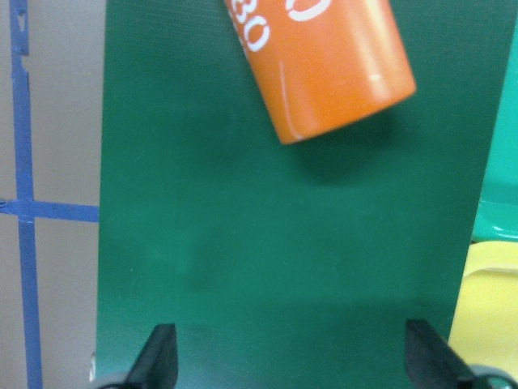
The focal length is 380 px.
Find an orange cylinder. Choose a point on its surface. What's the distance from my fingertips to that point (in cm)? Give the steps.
Where the fingertips would meet: pixel (288, 330), depth ≈ 16.0 cm
Orange cylinder: pixel (328, 60), depth ≈ 10.9 cm
Ahead = object depth − fingertip depth = 10.9 − 16.0 = -5.1 cm
Right of the fingertips ≈ 0.8 cm
Down from the fingertips ≈ -9.7 cm
Distance = √(ahead² + right² + down²) = √((-5.1)² + 0.8² + (-9.7)²) = 11.0 cm
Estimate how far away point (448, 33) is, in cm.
13.6
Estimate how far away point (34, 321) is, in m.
0.238
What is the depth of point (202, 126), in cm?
14.4
